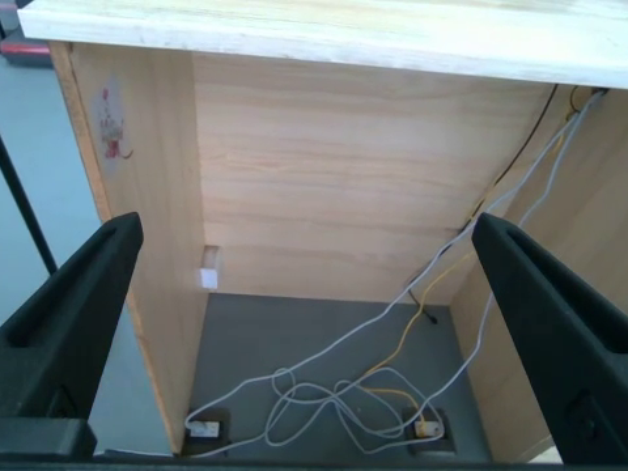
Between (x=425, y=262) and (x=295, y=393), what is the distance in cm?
51.3

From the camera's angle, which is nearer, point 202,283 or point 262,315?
point 202,283

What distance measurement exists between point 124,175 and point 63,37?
19.3cm

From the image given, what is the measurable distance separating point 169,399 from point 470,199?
82.6 cm

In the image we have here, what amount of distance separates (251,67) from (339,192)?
0.370 metres

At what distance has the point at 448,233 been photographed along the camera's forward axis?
1206 millimetres

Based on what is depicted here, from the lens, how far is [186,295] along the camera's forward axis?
0.928 metres

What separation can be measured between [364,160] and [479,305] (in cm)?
54.3

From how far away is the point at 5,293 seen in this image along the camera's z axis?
1.273 m

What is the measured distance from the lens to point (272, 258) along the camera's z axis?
1246mm

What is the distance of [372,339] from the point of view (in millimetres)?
1308

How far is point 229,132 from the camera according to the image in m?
0.950

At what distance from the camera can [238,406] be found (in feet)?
3.709

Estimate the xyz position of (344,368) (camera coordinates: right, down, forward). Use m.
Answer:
(0.084, 0.368, 1.239)

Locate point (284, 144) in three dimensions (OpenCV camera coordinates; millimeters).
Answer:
(-65, -200, 981)

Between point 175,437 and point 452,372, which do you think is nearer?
point 175,437

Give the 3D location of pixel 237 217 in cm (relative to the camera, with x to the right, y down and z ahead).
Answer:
(-19.6, -4.5, 112.8)

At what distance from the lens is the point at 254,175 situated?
103.8 cm

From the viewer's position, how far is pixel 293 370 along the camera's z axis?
1.213 m

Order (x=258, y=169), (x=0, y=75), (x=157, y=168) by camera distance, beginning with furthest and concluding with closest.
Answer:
(x=0, y=75)
(x=258, y=169)
(x=157, y=168)

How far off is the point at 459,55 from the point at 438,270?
3.411 ft

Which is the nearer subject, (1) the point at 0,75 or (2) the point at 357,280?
(2) the point at 357,280

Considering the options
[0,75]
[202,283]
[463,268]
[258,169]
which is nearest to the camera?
[258,169]
